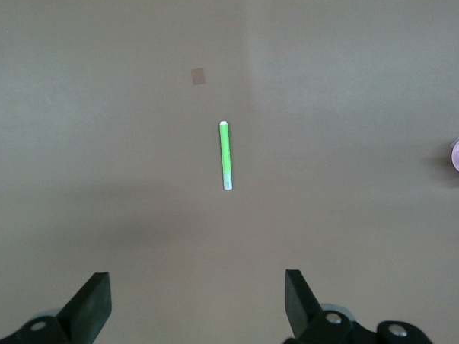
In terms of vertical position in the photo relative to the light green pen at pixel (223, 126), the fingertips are further down.
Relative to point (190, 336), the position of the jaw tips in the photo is higher.
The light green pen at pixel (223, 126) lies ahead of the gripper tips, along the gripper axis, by 0.410 metres.
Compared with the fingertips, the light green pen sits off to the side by 0.020 metres to the right.
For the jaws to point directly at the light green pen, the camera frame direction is up.
